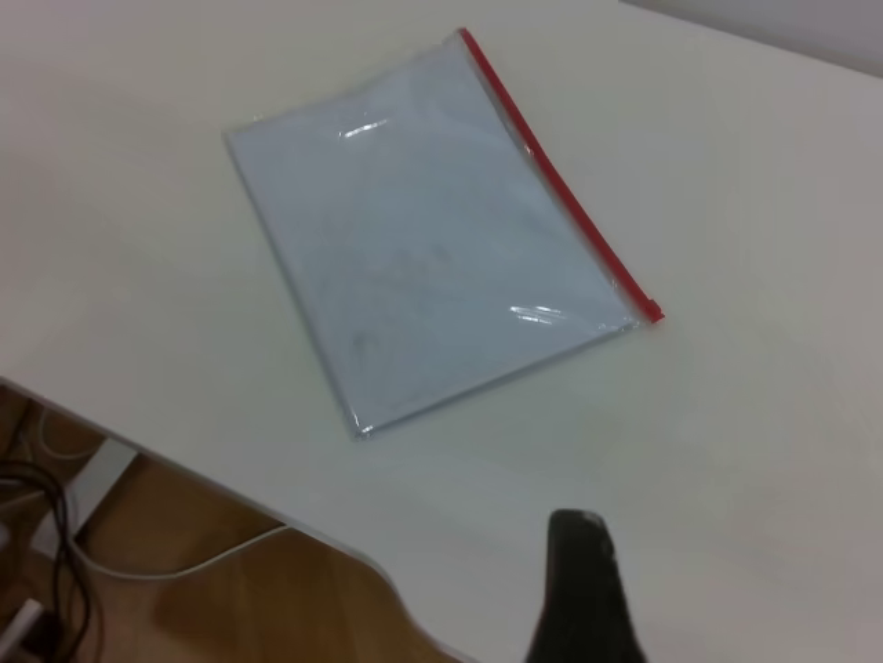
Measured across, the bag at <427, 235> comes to 23 cm.
